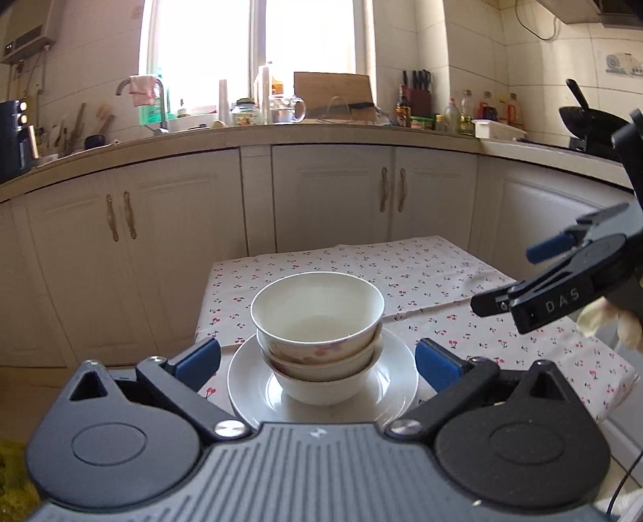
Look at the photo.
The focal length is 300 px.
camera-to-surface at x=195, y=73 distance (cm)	106.6
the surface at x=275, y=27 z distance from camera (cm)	107.4
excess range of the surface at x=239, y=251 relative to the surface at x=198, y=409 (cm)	79.8
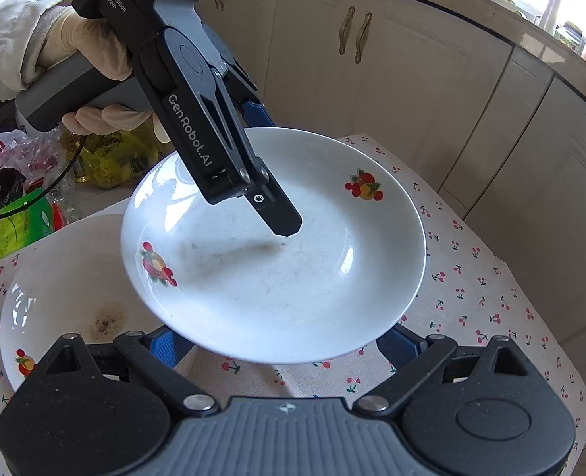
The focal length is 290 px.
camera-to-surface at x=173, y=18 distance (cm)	10.9
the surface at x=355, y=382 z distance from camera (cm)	20.3
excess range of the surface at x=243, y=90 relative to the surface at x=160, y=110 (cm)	9.8
